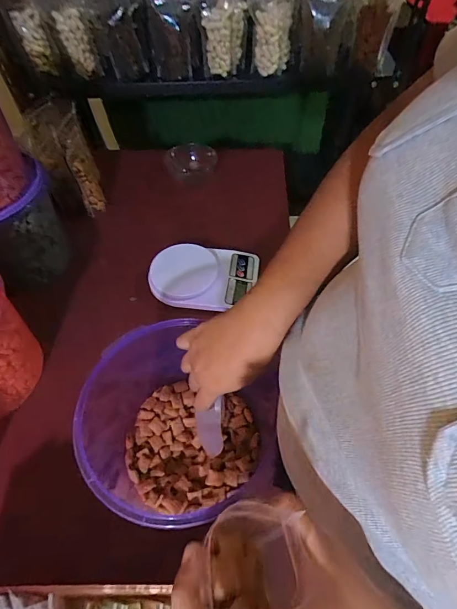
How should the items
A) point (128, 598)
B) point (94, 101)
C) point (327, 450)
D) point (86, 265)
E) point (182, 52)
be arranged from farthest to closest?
point (94, 101), point (182, 52), point (86, 265), point (128, 598), point (327, 450)

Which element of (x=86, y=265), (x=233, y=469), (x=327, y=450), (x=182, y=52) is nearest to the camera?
(x=327, y=450)

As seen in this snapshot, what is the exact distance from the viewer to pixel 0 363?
1.651 feet

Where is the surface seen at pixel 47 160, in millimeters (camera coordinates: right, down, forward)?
(-379, -301, 755)

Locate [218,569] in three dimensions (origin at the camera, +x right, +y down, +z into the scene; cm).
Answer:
(-0.6, 15.5, 21.0)

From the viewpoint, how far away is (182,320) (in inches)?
16.81

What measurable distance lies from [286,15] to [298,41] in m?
0.057

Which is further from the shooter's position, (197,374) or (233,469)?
(233,469)

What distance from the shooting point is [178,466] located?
1.580 ft

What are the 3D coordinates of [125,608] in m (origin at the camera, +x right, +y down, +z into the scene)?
(-0.098, 0.289, 0.343)

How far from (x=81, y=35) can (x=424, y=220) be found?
3.229 feet

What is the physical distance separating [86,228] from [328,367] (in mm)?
653

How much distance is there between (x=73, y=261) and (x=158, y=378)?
1.129 feet

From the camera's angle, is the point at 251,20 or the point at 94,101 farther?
the point at 94,101

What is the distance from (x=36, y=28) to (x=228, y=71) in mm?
445

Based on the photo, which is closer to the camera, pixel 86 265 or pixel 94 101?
pixel 86 265

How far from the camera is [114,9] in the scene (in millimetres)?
833

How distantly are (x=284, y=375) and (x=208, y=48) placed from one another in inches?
31.81

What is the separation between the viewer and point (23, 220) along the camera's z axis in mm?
597

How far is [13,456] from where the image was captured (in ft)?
1.939

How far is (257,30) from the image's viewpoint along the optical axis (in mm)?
772

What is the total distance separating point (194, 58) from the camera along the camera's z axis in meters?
0.824

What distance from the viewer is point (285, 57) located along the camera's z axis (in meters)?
0.819
